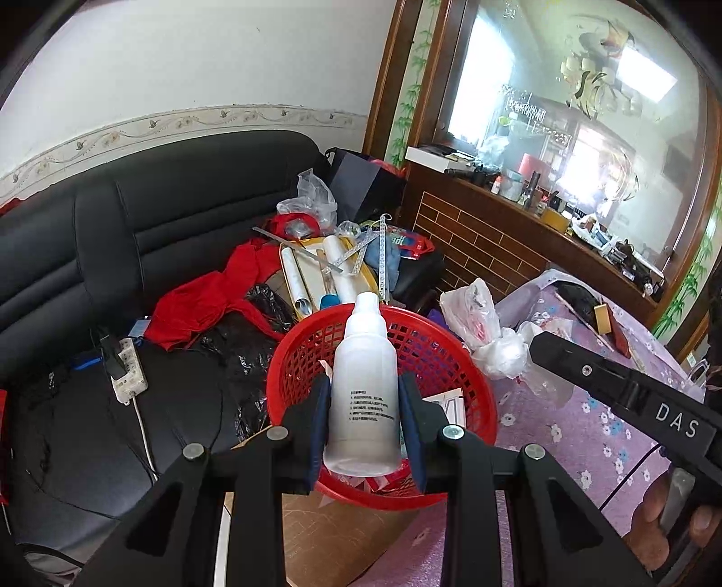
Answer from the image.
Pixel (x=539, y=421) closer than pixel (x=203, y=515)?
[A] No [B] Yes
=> A
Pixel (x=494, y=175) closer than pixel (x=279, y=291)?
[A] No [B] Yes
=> A
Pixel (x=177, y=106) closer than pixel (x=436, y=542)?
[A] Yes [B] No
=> B
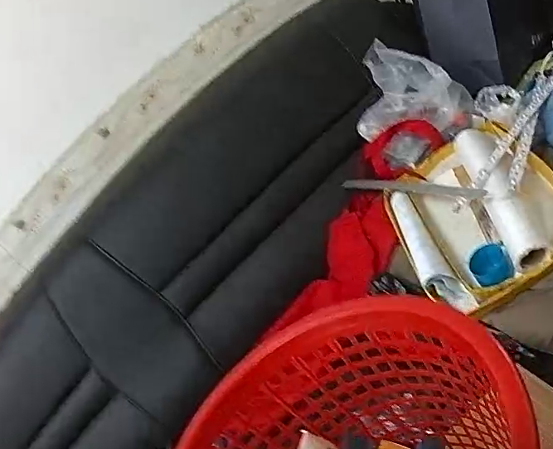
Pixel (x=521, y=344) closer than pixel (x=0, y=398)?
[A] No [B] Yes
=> B
